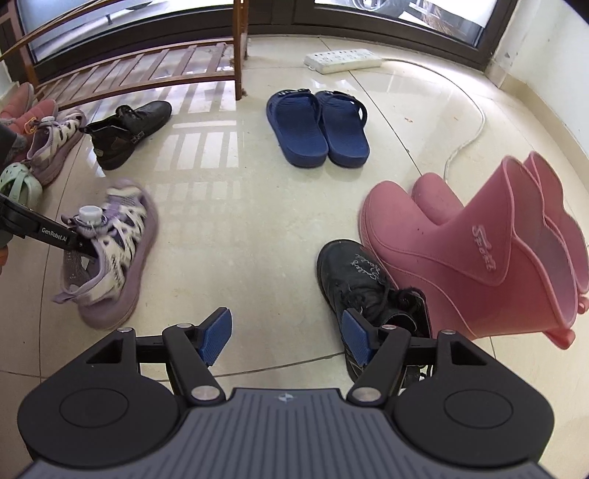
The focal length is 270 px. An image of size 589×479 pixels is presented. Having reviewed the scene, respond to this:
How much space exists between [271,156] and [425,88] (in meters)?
0.537

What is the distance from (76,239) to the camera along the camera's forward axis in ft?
0.726

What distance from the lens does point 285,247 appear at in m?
0.325

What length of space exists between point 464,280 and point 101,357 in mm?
247

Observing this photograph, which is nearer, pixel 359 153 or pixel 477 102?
pixel 359 153

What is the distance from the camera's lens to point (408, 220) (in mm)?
293

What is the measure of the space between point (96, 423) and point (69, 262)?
0.893ft

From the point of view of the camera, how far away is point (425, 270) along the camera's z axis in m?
0.250

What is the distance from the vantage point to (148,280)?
289 mm

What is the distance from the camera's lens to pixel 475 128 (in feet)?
1.753

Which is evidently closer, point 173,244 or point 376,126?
point 173,244

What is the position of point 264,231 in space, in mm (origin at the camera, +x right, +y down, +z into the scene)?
(-30, -21, 333)

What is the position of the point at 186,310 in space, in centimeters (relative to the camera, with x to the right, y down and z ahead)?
(-11.1, 6.7, 27.8)

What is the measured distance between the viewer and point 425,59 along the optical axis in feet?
2.389

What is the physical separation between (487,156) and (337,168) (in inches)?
15.92

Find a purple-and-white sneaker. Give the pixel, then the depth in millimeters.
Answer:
(110, 251), 241 millimeters

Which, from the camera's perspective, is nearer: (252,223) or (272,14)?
(252,223)

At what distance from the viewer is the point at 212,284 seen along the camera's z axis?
29.5cm
